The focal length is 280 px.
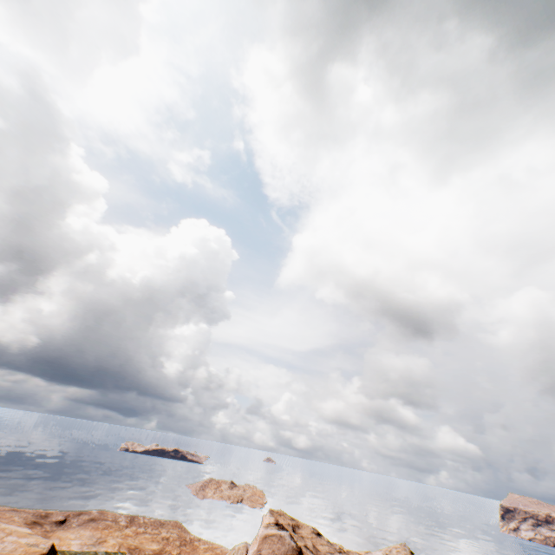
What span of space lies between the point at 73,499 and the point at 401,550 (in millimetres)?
72684

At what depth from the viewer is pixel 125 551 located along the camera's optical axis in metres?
32.3

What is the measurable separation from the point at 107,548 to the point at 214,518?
52039 mm

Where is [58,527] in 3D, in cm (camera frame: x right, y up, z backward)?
(-2579, -2947, -3269)

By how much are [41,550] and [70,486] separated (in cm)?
7036

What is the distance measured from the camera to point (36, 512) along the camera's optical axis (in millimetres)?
33406

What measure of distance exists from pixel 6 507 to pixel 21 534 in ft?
33.1

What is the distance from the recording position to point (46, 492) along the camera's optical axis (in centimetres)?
6756

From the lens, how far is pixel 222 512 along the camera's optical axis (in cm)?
7812

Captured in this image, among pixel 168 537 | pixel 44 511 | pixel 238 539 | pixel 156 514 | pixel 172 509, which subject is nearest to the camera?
pixel 44 511

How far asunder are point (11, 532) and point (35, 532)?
225 inches

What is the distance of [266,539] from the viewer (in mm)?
35500

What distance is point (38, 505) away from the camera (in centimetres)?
5919

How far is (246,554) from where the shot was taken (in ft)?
115

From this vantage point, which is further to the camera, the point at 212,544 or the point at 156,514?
the point at 156,514

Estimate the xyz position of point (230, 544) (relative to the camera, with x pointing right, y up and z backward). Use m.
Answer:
(-9.99, -56.36, -58.66)

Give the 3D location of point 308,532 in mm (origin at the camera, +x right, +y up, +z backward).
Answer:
(5419, -44952, -48844)

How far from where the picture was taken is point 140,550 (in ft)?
110

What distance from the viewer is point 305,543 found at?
4006cm

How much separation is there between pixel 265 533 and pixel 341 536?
6104 centimetres

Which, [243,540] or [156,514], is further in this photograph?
[156,514]

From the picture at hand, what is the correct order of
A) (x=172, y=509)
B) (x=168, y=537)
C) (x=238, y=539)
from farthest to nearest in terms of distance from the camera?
(x=172, y=509)
(x=238, y=539)
(x=168, y=537)

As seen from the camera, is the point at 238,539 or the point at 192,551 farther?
the point at 238,539
